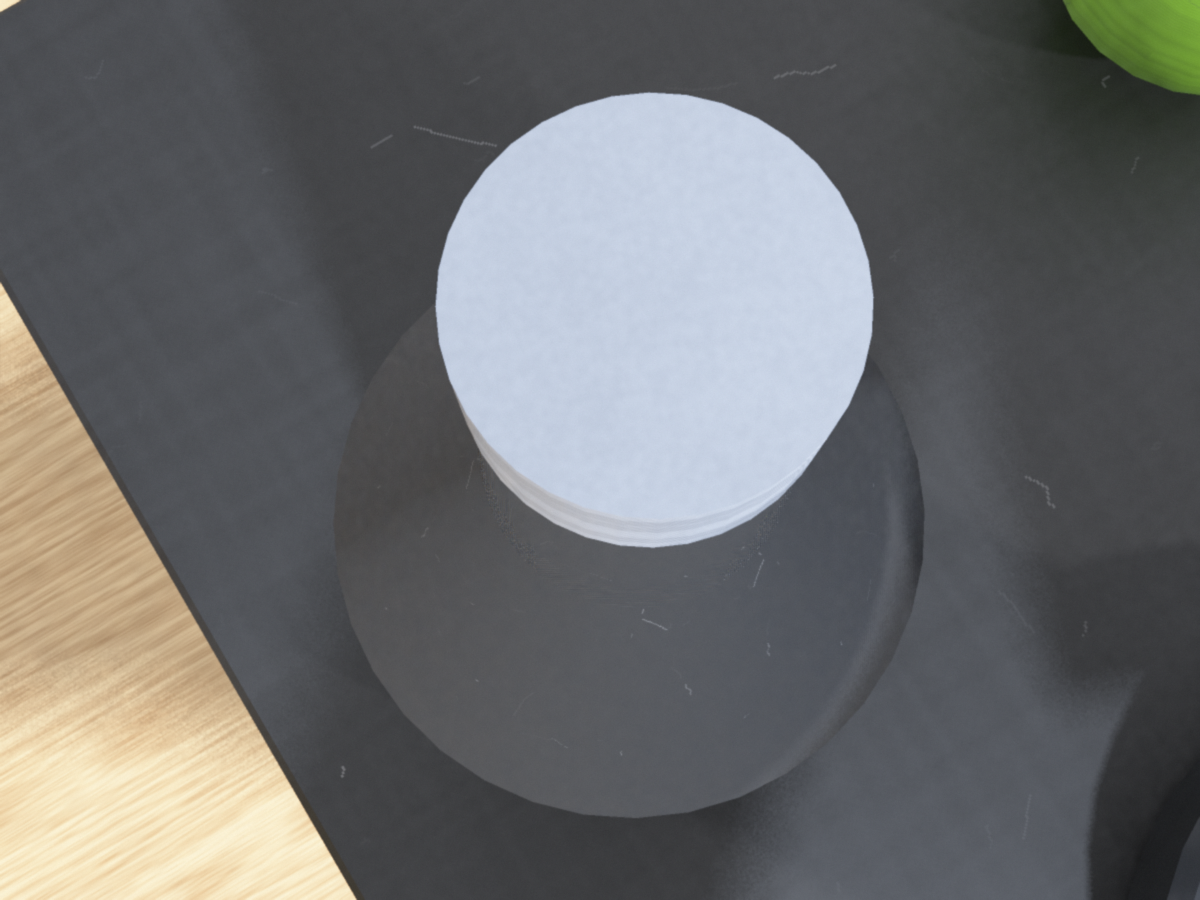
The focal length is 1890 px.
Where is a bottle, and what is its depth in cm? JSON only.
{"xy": [638, 422], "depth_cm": 12.8}
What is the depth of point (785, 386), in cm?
12.9
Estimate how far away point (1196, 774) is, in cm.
41.0
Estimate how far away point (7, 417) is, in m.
1.055
